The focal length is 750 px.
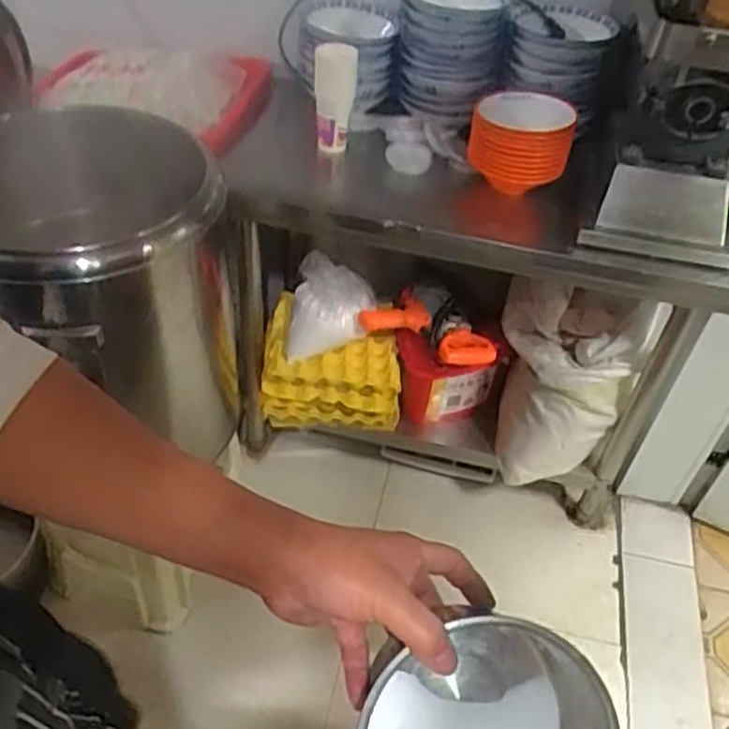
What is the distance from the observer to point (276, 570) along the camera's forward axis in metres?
0.429

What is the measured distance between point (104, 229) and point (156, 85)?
0.943ft

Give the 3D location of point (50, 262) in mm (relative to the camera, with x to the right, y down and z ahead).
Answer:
(-402, -130, 953)

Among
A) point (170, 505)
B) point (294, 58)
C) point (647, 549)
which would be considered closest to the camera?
point (170, 505)

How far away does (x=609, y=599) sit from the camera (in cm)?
163.7

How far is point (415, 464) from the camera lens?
1.762m

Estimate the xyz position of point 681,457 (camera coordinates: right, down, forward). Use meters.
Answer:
(0.683, 0.201, 1.605)

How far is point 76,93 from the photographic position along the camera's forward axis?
54.94 inches

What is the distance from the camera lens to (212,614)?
56.85 inches

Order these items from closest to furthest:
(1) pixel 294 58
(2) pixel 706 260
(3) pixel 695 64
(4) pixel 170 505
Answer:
1. (4) pixel 170 505
2. (3) pixel 695 64
3. (2) pixel 706 260
4. (1) pixel 294 58

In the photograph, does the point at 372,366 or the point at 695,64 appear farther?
the point at 372,366

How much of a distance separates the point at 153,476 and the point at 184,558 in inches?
2.30

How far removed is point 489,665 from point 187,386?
926 mm

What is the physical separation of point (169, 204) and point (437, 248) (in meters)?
0.432

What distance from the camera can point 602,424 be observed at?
146.6cm

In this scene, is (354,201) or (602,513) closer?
(354,201)

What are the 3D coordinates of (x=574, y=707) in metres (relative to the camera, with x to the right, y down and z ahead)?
(0.131, 0.213, 0.463)

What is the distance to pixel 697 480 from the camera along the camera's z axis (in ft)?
5.586

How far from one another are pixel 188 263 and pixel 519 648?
80.9cm

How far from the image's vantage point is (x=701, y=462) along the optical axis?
1613mm

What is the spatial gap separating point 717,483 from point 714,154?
82.2cm

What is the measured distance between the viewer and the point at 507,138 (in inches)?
44.82

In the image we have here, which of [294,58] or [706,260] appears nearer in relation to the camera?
[706,260]
